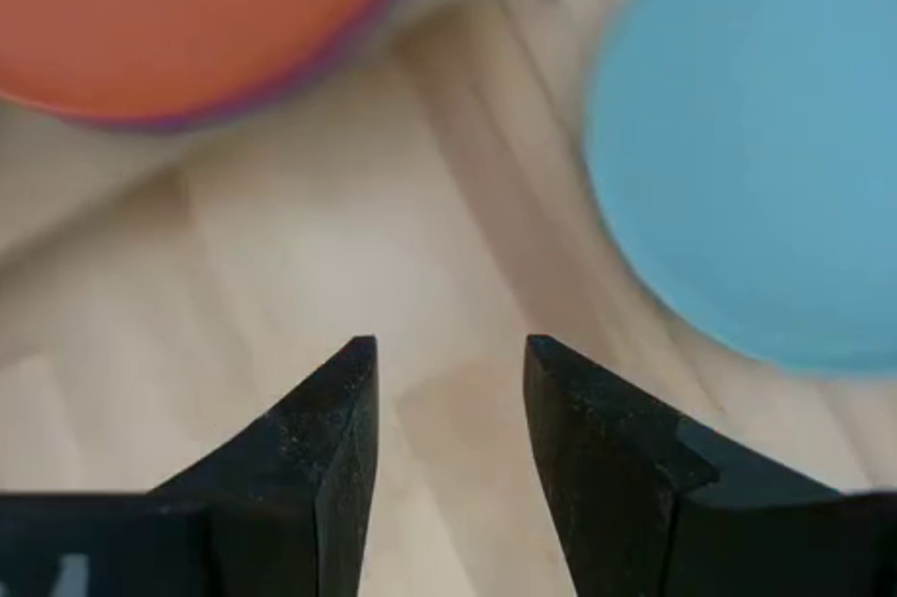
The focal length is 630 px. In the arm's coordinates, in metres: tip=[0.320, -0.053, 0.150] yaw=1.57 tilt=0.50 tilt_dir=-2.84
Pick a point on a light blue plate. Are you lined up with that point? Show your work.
Light blue plate: pixel (812, 131)
Where the gripper would land: (487, 338)
Error right in the image ≈ 0.134 m
Error up in the image ≈ 0.084 m
Image right, in the arm's axes = (cos(yaw), sin(yaw)) = (cos(1.57), sin(1.57)) = (0.001, 1.000)
Image up, in the arm's axes = (-sin(yaw), cos(yaw)) = (-1.000, 0.001)
Move = error right × image right + error up × image up = 0.134 × (0.001, 1.000) + 0.084 × (-1.000, 0.001) = (-0.084, 0.134) m
Target = tip + move = (0.320, -0.053) + (-0.084, 0.134) = (0.236, 0.081) m
Distance to move = √((-0.084)² + 0.134²) = 0.158 m
Lined up (within 0.02 m)? 0.158 ≥ 0.02, so no
